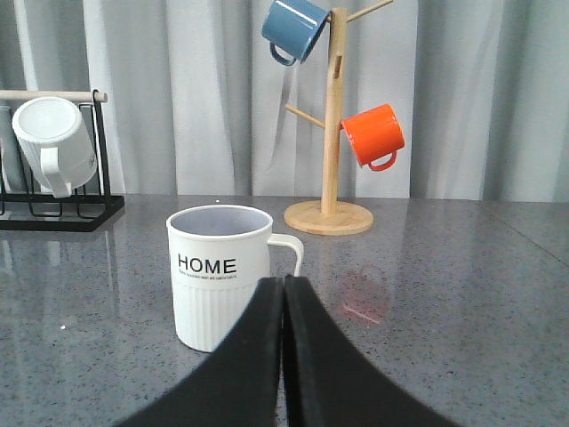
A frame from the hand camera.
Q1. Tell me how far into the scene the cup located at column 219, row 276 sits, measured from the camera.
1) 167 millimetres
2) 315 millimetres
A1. 2

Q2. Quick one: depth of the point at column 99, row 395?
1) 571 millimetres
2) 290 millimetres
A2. 2

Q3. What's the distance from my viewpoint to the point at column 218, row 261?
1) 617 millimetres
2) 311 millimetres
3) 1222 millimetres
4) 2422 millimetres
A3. 2

